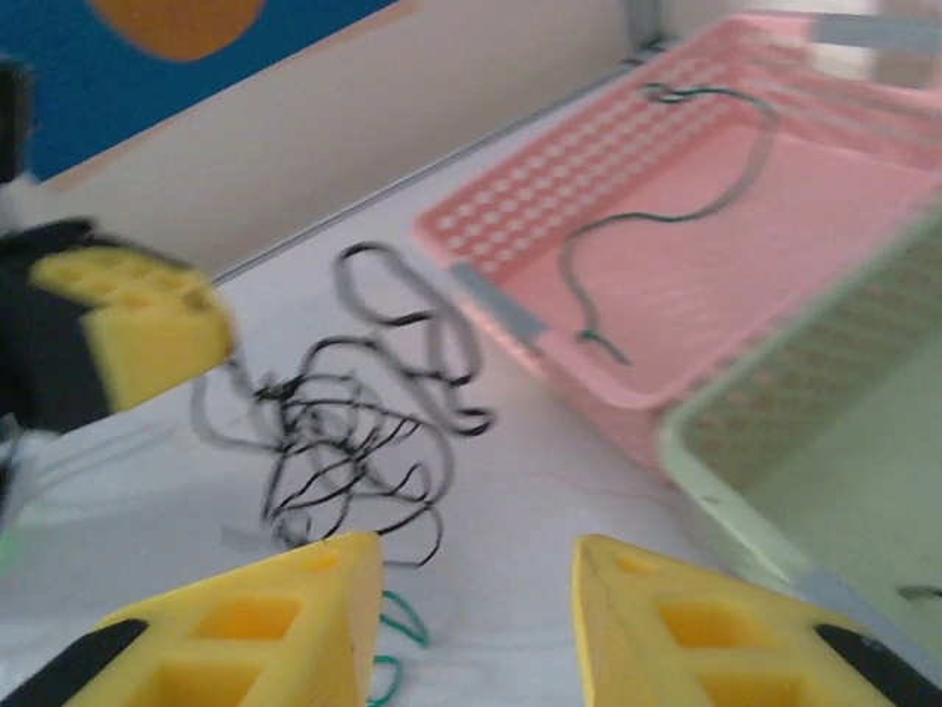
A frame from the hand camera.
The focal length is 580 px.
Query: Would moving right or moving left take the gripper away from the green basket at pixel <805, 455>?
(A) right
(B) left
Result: B
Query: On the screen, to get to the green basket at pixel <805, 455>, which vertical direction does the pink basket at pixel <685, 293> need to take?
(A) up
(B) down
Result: B
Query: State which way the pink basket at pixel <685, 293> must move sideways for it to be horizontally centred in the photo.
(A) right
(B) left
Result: B
